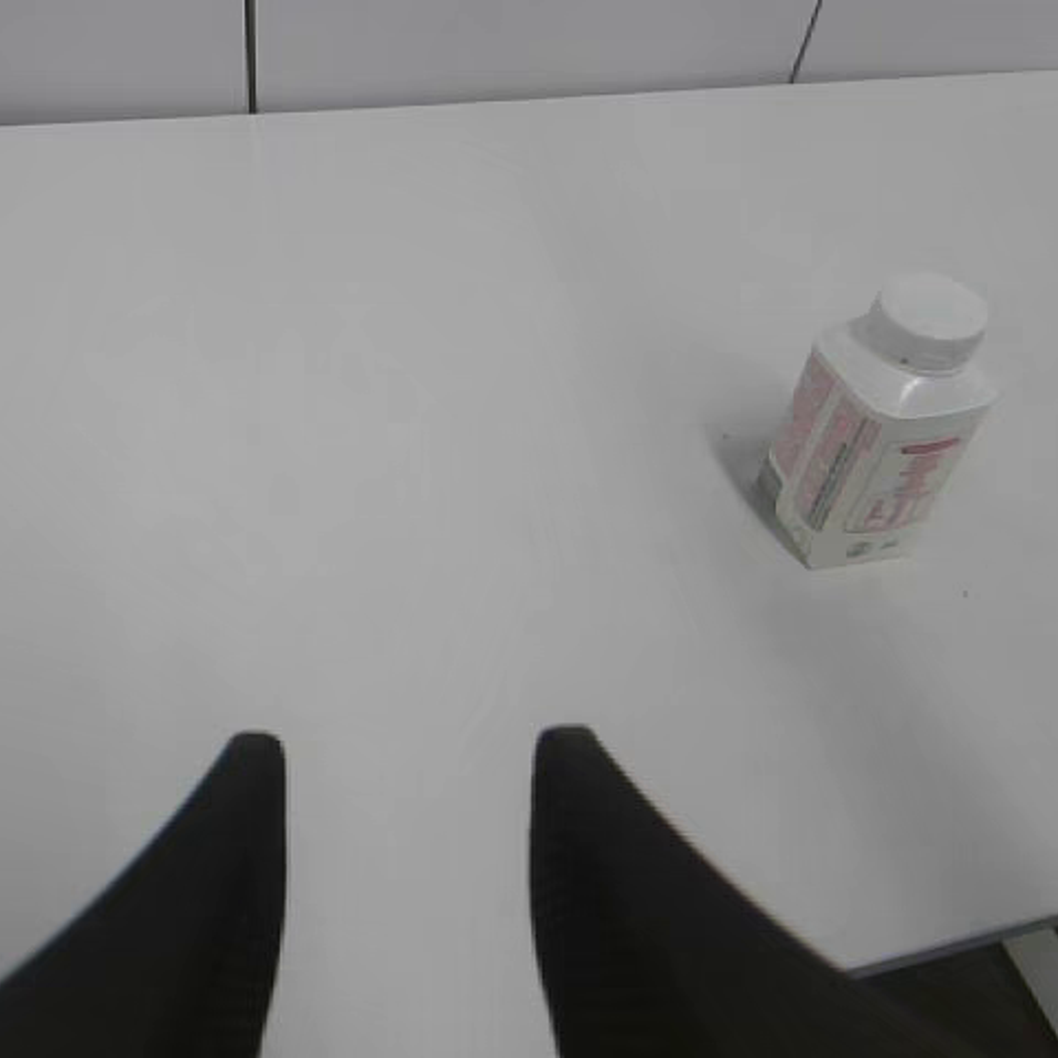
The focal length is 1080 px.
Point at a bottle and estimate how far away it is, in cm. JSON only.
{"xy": [873, 452], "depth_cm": 35.4}
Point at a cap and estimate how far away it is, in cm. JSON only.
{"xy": [929, 320], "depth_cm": 34.4}
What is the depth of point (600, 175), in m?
0.570
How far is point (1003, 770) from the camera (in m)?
0.345
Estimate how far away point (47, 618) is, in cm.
36.3
